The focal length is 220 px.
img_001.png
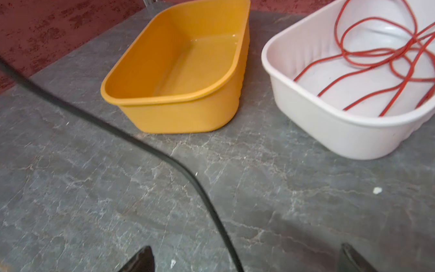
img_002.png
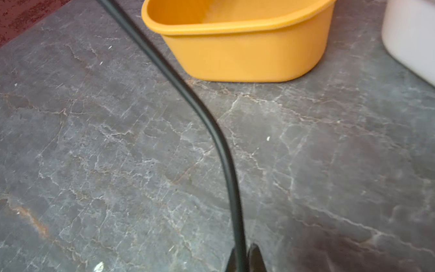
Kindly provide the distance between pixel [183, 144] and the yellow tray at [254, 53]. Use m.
0.091 m.
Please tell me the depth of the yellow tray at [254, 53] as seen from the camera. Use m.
0.161 m.
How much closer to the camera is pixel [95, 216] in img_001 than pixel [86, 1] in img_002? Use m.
0.193 m.
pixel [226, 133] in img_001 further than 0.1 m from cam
Yes.
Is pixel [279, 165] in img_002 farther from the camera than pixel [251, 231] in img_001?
No.
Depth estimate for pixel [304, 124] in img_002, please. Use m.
0.164 m.
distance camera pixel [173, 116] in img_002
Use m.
0.214 m.
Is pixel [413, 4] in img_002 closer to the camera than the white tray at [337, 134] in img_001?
Yes.
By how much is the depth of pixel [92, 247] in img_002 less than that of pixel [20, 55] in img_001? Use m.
0.381 m.
